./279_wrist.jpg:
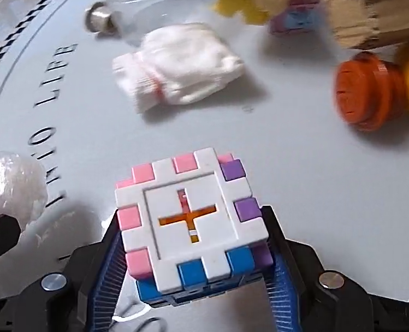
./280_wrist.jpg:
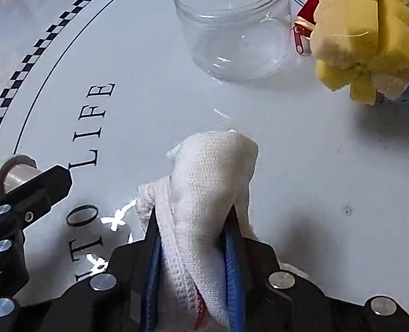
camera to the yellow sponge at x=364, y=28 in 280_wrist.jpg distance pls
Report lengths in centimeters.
12.0
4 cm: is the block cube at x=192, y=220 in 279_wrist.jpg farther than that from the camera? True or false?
true
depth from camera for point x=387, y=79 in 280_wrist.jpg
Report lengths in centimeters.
13.4
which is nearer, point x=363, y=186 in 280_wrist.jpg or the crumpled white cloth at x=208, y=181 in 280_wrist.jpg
crumpled white cloth at x=208, y=181 in 280_wrist.jpg
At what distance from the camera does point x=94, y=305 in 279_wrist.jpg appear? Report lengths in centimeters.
7.4
